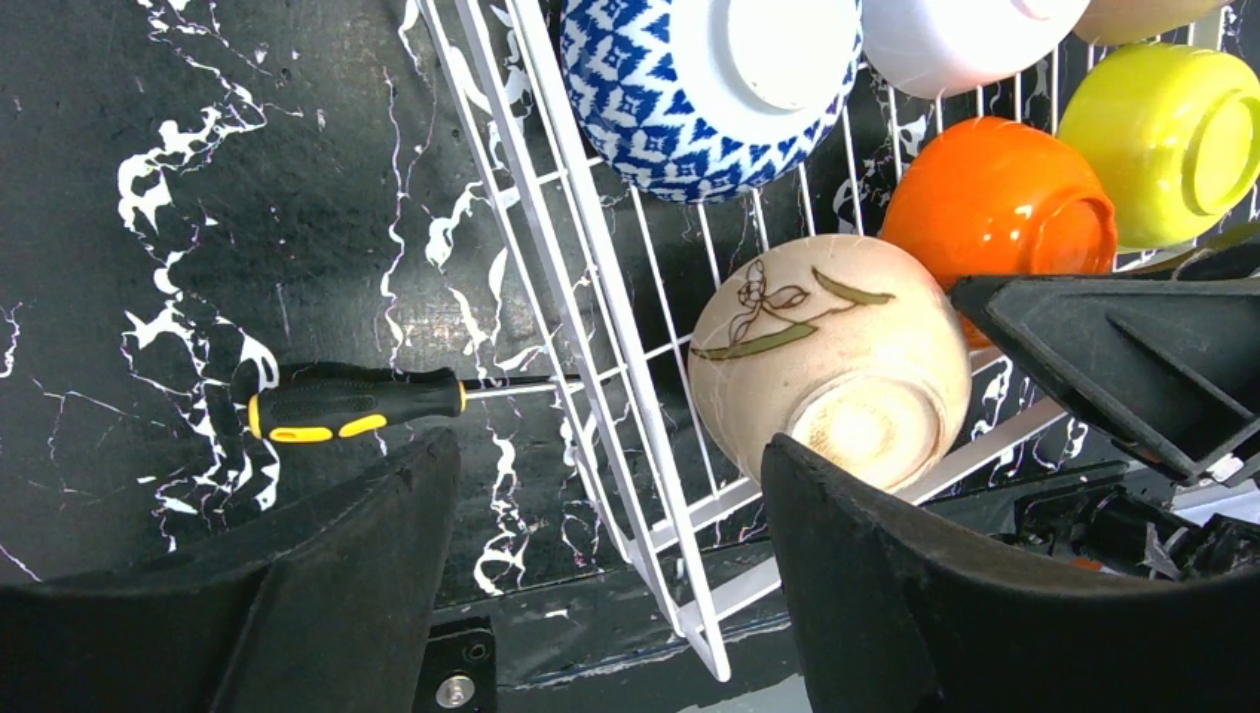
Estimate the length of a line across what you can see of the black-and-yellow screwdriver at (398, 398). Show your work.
True size ≈ 13.0 cm
Edge pixels: (248, 419), (553, 378)
Size in pixels = √((553 - 248)² + (419 - 378)²) = 308 px
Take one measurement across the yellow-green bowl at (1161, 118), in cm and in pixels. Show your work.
True size ≈ 9.8 cm
Edge pixels: (1124, 46), (1220, 217)
Size in pixels = √((1220 - 1124)² + (217 - 46)²) = 196 px
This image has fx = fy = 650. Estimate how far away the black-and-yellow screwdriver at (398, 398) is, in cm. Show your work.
Depth = focal length × true size / size in pixels = 650 × 13.0 / 308 = 27.4 cm
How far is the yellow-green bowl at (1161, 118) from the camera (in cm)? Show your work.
Depth = focal length × true size / size in pixels = 650 × 9.8 / 196 = 32.5 cm
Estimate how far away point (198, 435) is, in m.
0.26
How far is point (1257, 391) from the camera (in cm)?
20.4
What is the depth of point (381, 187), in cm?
25.9
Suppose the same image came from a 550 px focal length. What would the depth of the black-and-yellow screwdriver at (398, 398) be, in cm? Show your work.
Depth = focal length × true size / size in pixels = 550 × 13.0 / 308 = 23.2 cm
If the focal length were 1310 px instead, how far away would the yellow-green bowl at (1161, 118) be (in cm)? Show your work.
Depth = focal length × true size / size in pixels = 1310 × 9.8 / 196 = 65.5 cm
